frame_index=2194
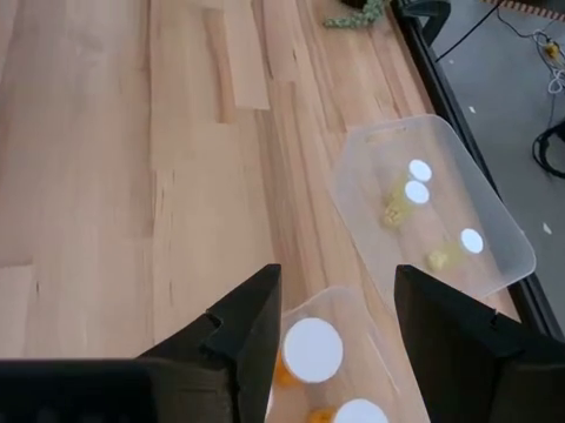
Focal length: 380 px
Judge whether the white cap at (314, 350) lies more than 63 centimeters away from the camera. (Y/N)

N

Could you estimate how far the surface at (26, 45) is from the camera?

42.5 centimeters

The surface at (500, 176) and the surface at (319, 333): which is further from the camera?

the surface at (500, 176)

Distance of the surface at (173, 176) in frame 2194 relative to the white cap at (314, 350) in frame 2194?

22.3 centimeters

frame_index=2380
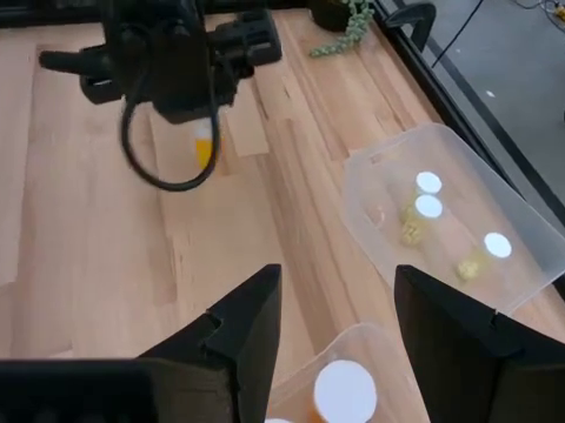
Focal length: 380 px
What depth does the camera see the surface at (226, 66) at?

33.1 centimeters

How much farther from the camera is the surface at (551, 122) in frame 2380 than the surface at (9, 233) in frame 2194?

151.9 centimeters

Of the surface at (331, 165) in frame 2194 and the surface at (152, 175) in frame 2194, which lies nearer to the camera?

the surface at (152, 175) in frame 2194

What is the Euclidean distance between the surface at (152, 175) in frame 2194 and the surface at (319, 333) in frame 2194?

22.7 centimeters

